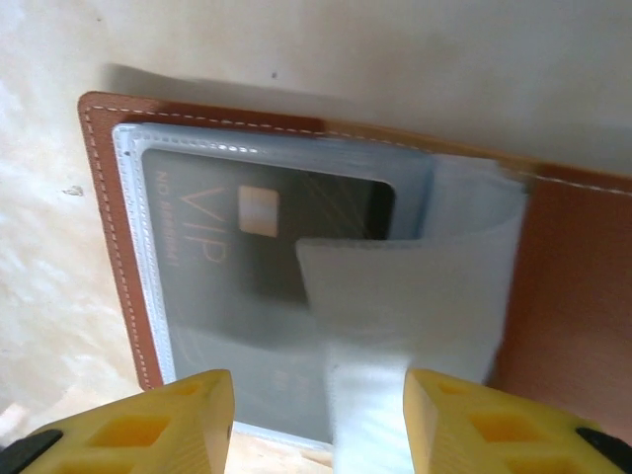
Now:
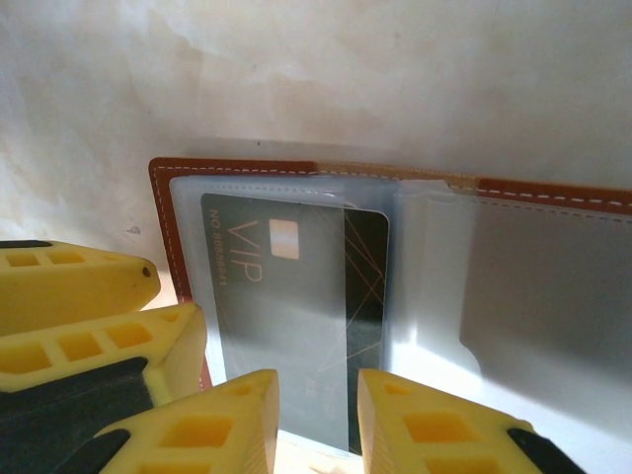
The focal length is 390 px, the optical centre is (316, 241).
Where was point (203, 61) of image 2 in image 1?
out of view
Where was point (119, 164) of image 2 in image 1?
[50, 99]
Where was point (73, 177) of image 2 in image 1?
out of view
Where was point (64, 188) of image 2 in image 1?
out of view
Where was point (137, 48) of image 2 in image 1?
out of view
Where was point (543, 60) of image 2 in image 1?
out of view
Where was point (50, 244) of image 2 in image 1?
out of view
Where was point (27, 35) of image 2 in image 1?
out of view
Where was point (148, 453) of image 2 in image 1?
on the gripper
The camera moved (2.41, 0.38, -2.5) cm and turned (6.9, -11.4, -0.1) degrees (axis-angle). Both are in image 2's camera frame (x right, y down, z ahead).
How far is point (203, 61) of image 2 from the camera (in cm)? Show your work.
Match in image 1: out of view, so can't triangulate
Estimated depth ≈ 11.3 cm
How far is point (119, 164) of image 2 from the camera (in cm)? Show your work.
Match in image 1: (50, 99)
Lens distortion: small
Corrected for the turn = (50, 99) rotated by (-6.9, 11.4, 0.1) degrees = (158, 161)
Shift in x = 158 - 119 = 39 px
Pixels from centre = 158 - 316 = -158 px
Depth = (focal length × move right - pixels from centre × move ahead) / shift = (390 × 2.41 - (-158) × (-2.5)) / 39 = (939.9 - 395) / 39 = 544.9 / 39 = 14.0 cm
